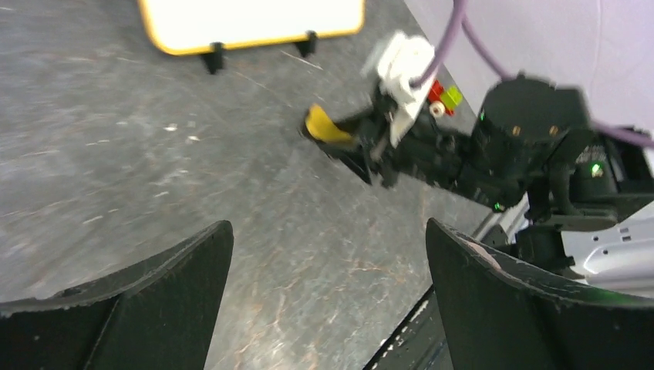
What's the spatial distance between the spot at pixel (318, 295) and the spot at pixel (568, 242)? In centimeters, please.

~33.7cm.

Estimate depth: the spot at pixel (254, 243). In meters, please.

~0.372m.

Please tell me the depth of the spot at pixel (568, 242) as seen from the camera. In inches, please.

~17.3in.

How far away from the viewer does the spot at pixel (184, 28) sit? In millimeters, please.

~365mm.

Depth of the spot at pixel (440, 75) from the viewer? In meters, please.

~0.719m.

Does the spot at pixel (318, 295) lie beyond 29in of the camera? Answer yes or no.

No.

